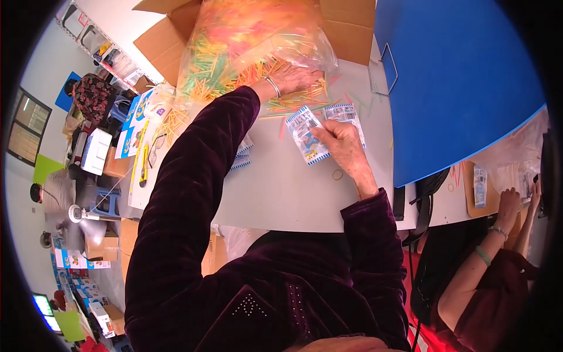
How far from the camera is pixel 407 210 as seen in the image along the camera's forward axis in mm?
301

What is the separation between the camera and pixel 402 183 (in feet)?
0.96

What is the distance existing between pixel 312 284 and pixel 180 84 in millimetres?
581

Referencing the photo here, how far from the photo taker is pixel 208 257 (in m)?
0.55

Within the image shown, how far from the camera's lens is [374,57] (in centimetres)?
40.0

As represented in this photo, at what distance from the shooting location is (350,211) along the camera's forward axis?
291mm

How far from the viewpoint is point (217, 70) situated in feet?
1.29

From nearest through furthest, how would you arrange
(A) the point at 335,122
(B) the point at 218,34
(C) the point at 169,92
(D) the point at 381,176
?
1. (A) the point at 335,122
2. (D) the point at 381,176
3. (B) the point at 218,34
4. (C) the point at 169,92

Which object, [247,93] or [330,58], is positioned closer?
[247,93]

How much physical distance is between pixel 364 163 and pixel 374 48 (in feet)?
1.46

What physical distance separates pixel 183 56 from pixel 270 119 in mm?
339

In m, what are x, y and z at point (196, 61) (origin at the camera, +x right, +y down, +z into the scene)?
(-0.230, -0.309, 0.382)

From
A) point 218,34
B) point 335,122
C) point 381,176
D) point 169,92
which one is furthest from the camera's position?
point 169,92

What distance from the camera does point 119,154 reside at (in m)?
0.84

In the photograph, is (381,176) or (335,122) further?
(381,176)

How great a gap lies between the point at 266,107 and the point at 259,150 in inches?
4.50

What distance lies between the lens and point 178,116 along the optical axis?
48.5 centimetres

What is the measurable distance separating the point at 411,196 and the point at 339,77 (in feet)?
1.12

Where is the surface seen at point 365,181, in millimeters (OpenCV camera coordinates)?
(133, 10, 260)

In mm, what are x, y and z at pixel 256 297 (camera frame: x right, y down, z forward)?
(-24, 125, 151)

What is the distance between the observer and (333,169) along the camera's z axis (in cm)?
35.5

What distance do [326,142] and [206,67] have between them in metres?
0.36
